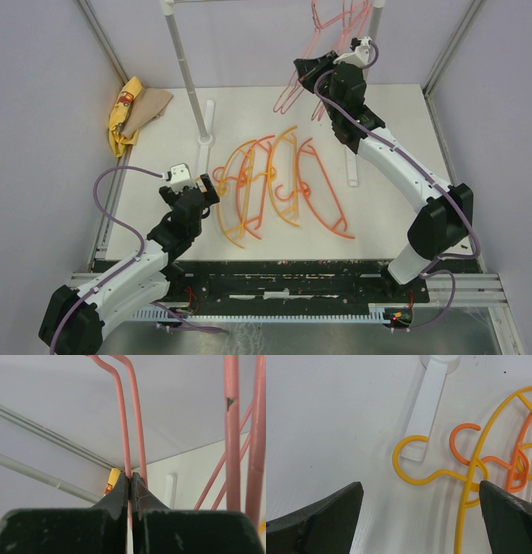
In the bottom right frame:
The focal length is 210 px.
### how far away is the surface at (452, 367) from the white table at (304, 417)
Use inches. A rough figure will do. Reply in plain English.
About 9 inches.

### Of the surface at (467, 369) and the white table at (304, 417), which sits deeper in the scene? Reply in plain English.
The surface at (467, 369) is the farther one.

### How far away from the viewer does the surface at (427, 539) sit, in inches? A rough figure will do. Reply in plain English.
It's roughly 9 inches from the lens.

